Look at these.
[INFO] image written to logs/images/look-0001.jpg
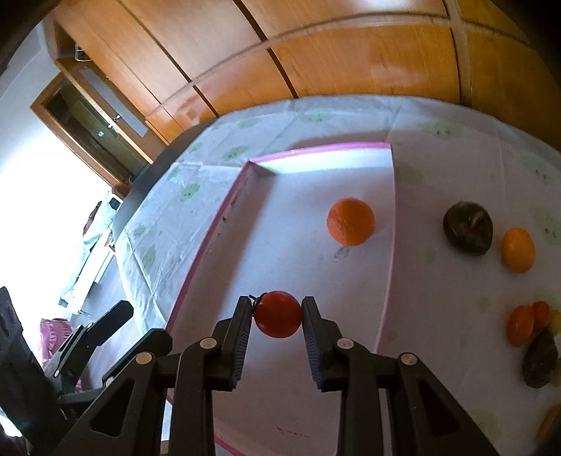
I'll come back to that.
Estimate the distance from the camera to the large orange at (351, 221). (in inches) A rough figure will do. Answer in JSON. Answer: {"estimate_in": 6}
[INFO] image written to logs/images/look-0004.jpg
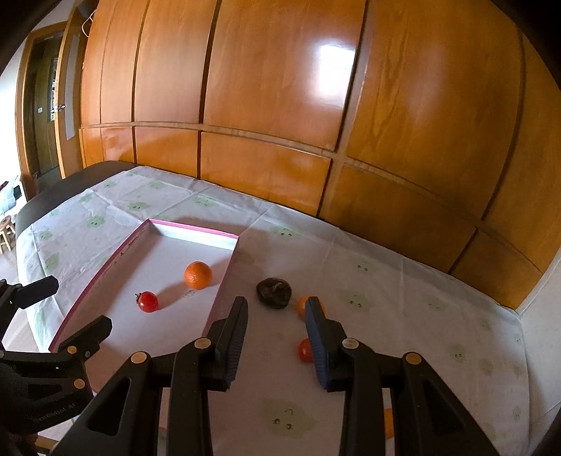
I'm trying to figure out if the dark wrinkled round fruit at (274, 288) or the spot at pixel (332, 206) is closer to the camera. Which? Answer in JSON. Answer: {"estimate": "dark wrinkled round fruit at (274, 288)"}
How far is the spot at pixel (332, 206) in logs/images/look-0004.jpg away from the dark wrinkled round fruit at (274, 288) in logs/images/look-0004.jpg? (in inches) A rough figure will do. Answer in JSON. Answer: {"estimate_in": 11}
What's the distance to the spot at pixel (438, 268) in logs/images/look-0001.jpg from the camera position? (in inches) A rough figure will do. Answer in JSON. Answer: {"estimate_in": 5}
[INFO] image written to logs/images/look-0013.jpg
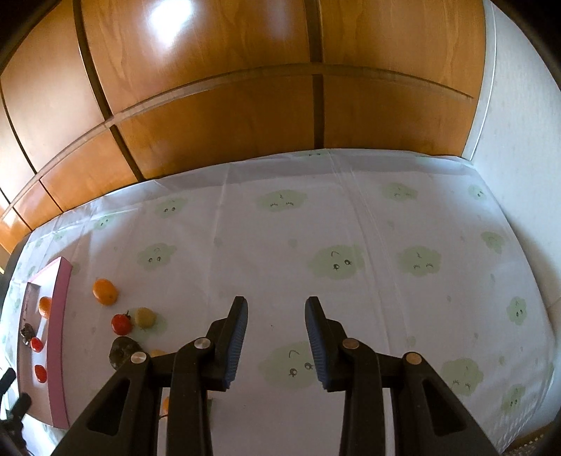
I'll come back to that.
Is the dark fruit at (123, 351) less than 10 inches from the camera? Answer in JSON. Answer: {"estimate": true}
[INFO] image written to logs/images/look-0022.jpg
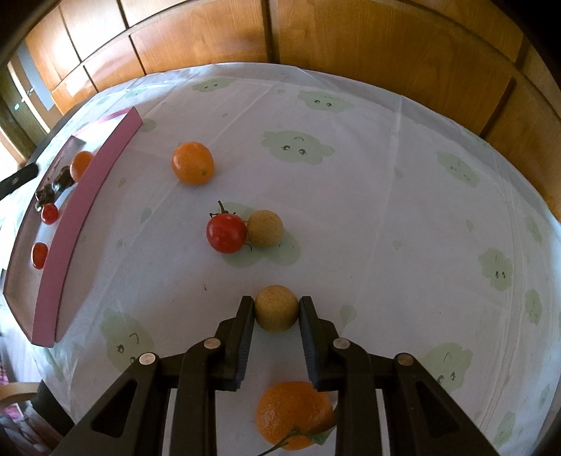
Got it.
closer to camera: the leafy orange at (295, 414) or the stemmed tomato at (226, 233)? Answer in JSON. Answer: {"estimate": "leafy orange"}
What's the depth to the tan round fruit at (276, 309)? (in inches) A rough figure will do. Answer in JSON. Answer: {"estimate_in": 4}
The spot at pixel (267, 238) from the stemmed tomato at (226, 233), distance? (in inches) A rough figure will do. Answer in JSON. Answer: {"estimate_in": 1}
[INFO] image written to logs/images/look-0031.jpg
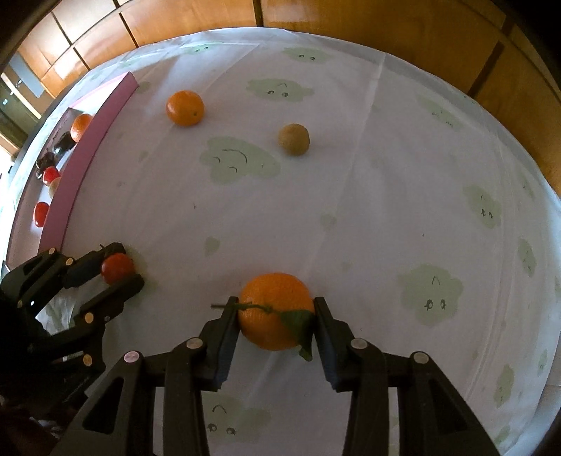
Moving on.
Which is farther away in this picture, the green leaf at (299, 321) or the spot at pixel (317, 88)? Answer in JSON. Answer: {"estimate": "spot at pixel (317, 88)"}
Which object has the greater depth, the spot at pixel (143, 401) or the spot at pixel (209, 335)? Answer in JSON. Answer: {"estimate": "spot at pixel (209, 335)"}
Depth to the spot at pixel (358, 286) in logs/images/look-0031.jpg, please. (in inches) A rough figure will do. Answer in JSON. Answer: {"estimate_in": 5}
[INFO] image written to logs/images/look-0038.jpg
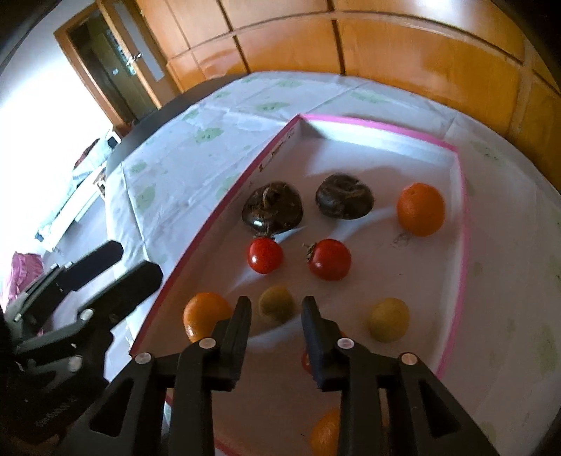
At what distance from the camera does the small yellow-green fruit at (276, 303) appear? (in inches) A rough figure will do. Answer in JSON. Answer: {"estimate_in": 5}
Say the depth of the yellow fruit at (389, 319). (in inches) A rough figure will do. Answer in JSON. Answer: {"estimate_in": 4}
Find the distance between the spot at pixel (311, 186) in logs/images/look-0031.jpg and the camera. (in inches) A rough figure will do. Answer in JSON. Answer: {"estimate_in": 6}
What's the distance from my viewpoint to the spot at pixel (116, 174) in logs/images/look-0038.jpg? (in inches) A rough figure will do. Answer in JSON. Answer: {"estimate_in": 15}
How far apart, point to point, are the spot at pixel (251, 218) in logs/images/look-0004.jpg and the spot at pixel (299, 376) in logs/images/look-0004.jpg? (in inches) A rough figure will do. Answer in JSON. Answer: {"estimate_in": 13}
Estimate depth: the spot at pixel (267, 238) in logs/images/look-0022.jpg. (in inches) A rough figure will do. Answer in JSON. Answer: {"estimate_in": 5}
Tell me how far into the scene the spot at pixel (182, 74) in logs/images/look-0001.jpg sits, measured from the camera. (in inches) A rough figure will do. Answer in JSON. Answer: {"estimate_in": 20}
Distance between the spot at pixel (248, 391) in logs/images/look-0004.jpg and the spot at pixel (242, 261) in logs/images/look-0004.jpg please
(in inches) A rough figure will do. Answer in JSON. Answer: {"estimate_in": 8}
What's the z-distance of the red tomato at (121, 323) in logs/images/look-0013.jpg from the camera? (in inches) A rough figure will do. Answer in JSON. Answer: {"estimate_in": 7}
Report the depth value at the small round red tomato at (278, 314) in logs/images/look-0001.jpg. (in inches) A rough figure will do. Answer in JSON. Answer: {"estimate_in": 4}
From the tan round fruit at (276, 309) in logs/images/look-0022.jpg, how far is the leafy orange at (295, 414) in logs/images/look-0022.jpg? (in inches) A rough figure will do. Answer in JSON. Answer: {"estimate_in": 2}
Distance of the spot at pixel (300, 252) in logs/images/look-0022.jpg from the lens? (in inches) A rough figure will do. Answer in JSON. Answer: {"estimate_in": 6}
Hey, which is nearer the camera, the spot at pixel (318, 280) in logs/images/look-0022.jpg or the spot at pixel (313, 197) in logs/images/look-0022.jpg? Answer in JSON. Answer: {"estimate": "spot at pixel (318, 280) in logs/images/look-0022.jpg"}
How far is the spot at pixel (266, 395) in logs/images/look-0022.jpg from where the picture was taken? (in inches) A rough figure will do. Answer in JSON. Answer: {"estimate_in": 4}
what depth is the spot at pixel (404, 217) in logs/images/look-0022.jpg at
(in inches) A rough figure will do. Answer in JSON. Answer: {"estimate_in": 6}
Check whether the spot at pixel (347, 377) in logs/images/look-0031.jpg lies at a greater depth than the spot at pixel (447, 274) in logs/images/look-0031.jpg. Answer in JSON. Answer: {"estimate": false}
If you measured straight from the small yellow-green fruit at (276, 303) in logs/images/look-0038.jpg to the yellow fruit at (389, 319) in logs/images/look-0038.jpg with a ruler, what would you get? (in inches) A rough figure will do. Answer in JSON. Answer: {"estimate_in": 3}
